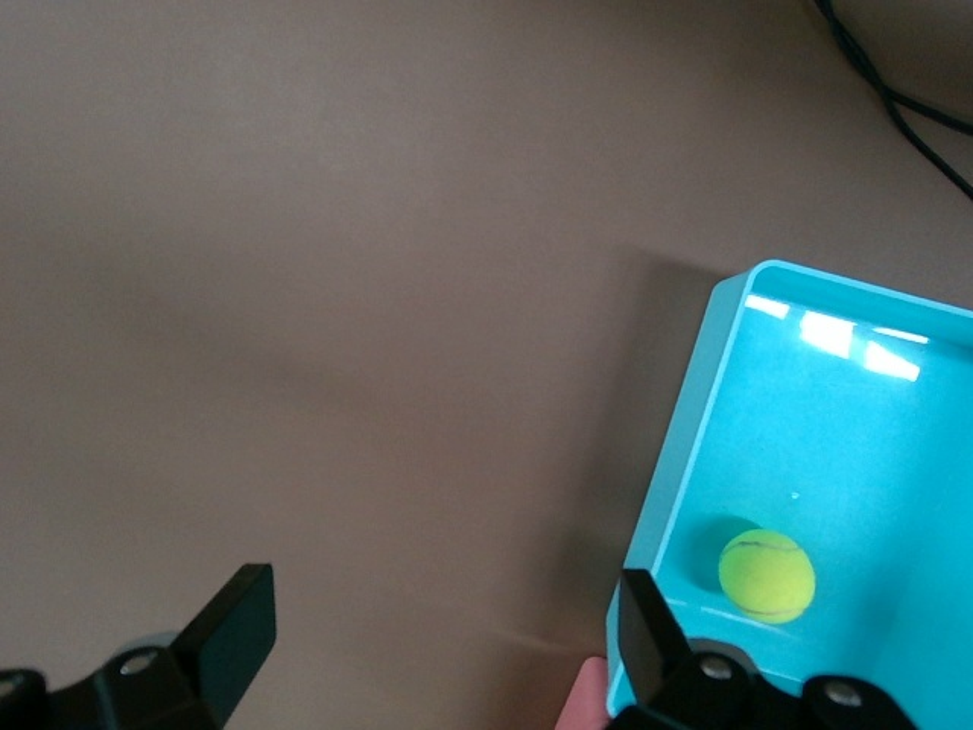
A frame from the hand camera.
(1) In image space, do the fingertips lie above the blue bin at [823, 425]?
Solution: No
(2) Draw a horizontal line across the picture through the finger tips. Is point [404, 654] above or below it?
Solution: Below
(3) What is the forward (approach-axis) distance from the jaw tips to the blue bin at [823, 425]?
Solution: 11.4 in
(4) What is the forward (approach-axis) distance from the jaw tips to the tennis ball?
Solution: 9.4 in
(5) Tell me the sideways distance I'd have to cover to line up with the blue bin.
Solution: Right 10.8 in
